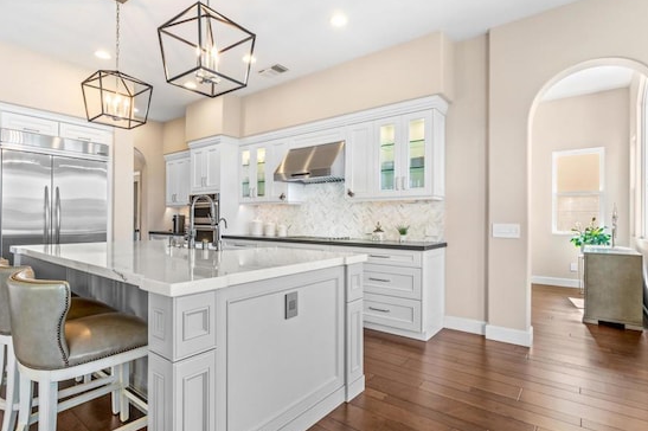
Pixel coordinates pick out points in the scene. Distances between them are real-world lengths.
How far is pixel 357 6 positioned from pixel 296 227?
10.4 ft

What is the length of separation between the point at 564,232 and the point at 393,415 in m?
5.71

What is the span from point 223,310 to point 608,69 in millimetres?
6053

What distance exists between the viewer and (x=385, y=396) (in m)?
2.45

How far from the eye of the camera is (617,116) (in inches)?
231

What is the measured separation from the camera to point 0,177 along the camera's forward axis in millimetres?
3968

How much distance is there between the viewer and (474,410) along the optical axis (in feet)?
7.53

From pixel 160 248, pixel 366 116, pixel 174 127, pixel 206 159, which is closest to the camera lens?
pixel 160 248

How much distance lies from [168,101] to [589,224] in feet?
24.2

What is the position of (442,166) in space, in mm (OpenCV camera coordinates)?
(1335, -555, 4106)

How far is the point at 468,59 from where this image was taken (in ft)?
13.3

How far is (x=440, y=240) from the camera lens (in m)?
4.15

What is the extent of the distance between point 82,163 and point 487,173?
5006 millimetres

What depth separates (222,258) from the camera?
221 centimetres

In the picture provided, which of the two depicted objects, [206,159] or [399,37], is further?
[206,159]

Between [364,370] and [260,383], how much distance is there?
1.34 metres

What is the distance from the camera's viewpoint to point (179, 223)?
6785 mm

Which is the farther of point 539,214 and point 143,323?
point 539,214

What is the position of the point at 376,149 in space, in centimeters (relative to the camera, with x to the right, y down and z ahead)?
(62, -78, 431)

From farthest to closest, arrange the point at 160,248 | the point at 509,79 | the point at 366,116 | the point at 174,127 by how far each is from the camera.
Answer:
the point at 174,127
the point at 366,116
the point at 509,79
the point at 160,248

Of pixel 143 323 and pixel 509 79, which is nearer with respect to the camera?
pixel 143 323

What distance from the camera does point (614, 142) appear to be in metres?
5.92

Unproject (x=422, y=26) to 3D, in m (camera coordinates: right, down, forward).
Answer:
(1.01, -1.95, 3.75)
